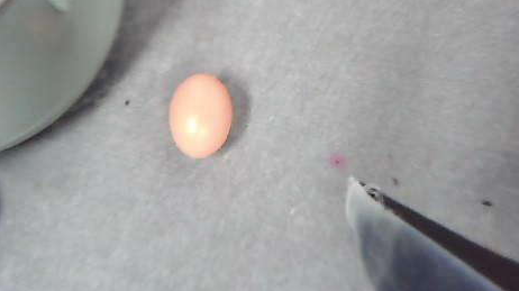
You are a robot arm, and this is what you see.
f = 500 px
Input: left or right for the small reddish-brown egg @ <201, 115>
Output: Right
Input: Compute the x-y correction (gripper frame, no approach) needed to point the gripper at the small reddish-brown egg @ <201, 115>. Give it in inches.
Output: Right: 0.4 inches, then down: 2.3 inches
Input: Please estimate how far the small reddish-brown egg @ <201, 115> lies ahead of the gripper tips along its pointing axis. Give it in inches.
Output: 7.4 inches
